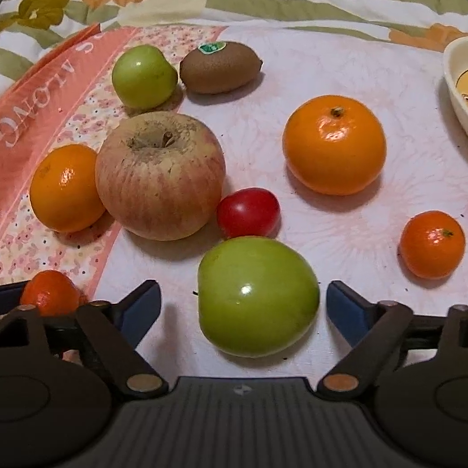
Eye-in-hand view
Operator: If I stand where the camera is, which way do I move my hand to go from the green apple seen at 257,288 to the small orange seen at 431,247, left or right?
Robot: right
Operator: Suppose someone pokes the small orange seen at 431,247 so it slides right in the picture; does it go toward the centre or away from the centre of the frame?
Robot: away from the centre
